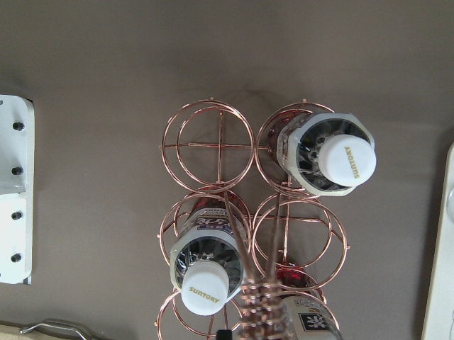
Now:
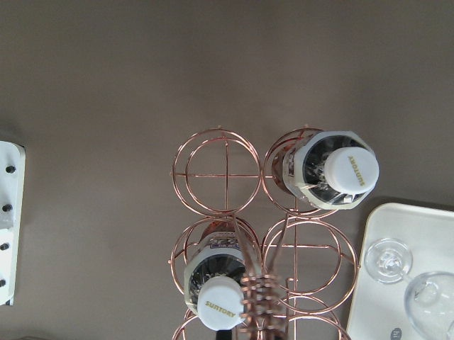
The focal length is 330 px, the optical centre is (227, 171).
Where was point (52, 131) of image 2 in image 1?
[62, 80]
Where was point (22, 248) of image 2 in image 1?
[37, 218]
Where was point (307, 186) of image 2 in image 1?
moved
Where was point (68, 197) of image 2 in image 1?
[84, 156]
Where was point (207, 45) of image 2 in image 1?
out of view
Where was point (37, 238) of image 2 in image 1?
[53, 205]
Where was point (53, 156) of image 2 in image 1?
[64, 109]
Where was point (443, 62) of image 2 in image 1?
out of view
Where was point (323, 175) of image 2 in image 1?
moved
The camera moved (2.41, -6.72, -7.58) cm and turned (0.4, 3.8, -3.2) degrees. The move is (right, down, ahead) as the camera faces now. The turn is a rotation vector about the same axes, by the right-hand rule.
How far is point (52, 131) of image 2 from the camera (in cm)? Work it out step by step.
In image 1: (62, 80)
Lens distortion: small
Without the rotation = (62, 80) rotated by (-0.4, -3.8, 3.2) degrees = (40, 69)
Parallax in y = 69 − 131 = -62 px
Pixels from centre = 69 − 171 = -102 px
Depth = (focal length × move down − pixels from centre × move ahead) / parallax = (330 × (-6.72) − (-102) × (-7.58)) / (-62) = (-2217.6 − 773.16) / (-62) = -2990.76 / (-62) = 48.2 cm
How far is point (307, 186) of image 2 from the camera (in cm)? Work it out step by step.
In image 1: it moved, so can't triangulate
Estimated depth ≈ 23.1 cm
